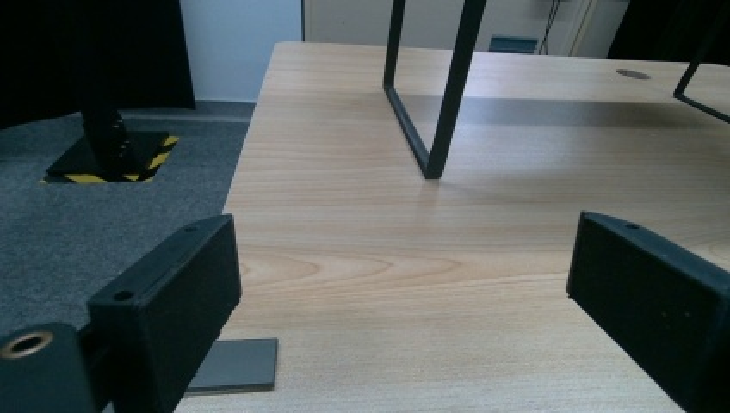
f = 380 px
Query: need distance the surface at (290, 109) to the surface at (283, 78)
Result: ~9.5 centimetres.
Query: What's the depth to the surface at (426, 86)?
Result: ~46.4 centimetres.
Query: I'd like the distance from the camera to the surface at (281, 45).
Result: ~56.4 centimetres.
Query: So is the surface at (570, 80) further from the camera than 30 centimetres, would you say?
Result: Yes.
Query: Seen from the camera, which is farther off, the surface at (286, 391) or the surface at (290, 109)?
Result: The surface at (290, 109).
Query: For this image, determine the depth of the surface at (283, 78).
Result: ~44.3 centimetres.
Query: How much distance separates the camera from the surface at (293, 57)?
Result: ~51.8 centimetres.
